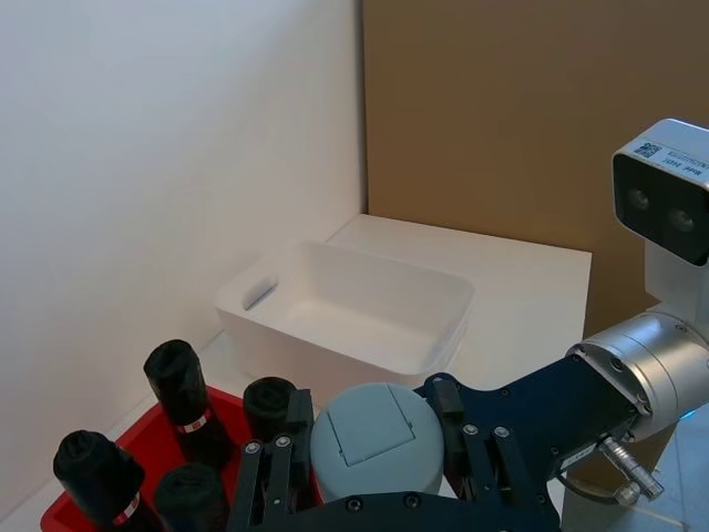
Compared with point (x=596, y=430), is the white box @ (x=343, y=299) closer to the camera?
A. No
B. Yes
A
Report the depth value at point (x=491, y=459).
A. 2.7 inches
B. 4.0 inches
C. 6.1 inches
C
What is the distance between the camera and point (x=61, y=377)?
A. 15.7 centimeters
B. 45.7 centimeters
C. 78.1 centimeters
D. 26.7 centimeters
B
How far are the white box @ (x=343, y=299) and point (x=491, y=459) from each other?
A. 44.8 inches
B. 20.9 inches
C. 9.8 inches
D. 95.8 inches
B
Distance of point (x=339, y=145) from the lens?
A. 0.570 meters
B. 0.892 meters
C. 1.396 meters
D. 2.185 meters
B
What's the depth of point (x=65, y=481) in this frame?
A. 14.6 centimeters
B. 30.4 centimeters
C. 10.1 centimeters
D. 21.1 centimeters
B
